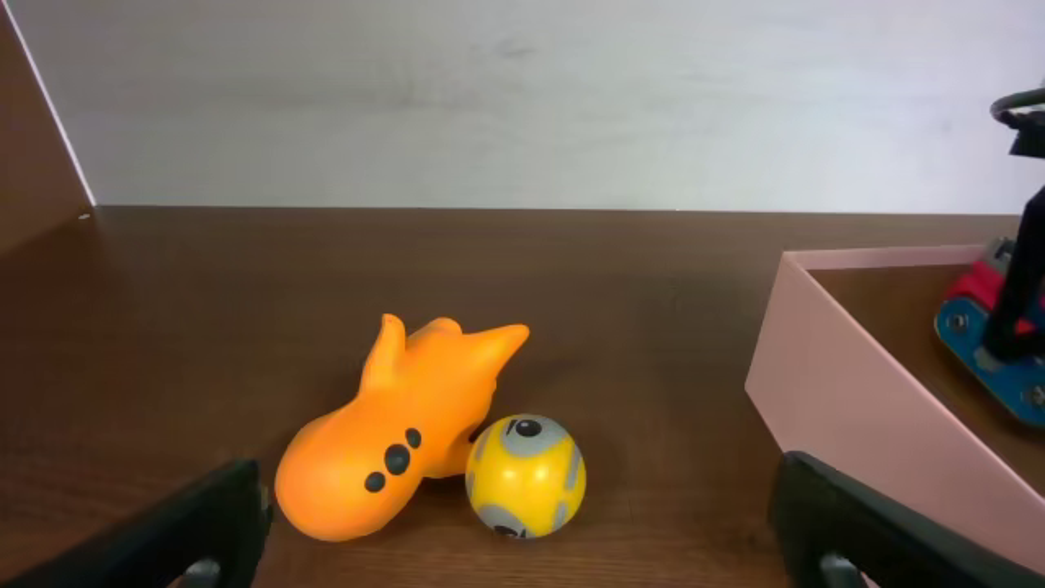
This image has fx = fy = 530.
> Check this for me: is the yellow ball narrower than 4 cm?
No.
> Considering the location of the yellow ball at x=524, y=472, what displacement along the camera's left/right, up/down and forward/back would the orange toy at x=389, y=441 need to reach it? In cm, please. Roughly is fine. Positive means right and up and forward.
[+6, -1, -1]
